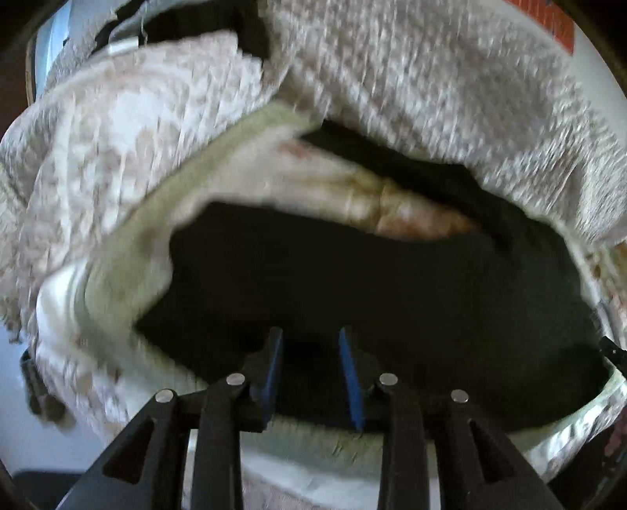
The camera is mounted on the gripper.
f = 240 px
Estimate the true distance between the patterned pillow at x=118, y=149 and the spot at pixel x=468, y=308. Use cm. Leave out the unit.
34.5
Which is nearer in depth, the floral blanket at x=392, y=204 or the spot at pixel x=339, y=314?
spot at pixel x=339, y=314
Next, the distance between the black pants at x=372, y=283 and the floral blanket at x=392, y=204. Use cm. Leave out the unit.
13.9
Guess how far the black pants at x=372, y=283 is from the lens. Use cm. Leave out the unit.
17.5
